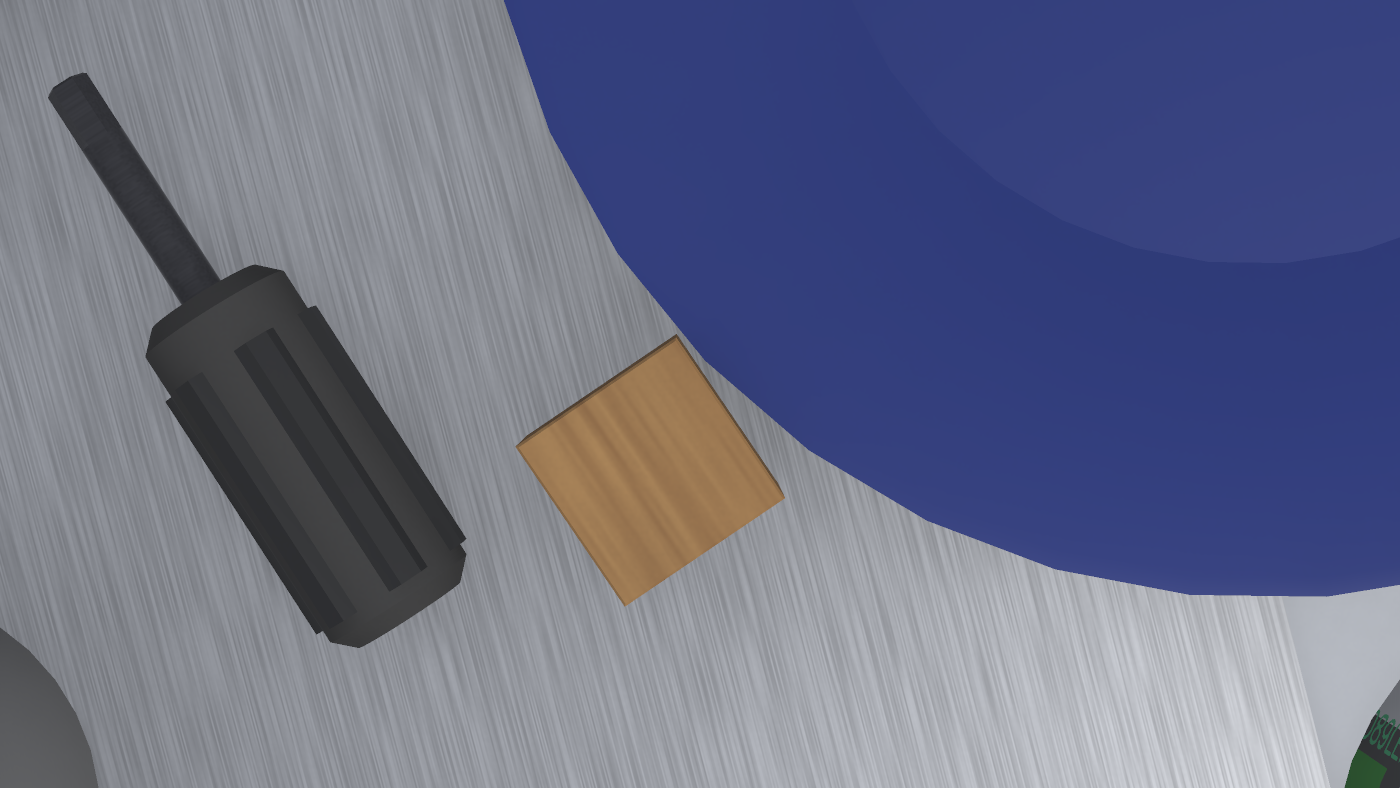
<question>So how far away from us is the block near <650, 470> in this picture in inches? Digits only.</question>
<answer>14.5</answer>
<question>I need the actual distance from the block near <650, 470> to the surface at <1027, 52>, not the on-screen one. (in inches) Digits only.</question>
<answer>3.5</answer>
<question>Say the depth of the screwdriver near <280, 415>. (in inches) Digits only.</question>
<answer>14.6</answer>
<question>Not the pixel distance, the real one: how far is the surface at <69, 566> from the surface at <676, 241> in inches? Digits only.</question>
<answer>4.2</answer>
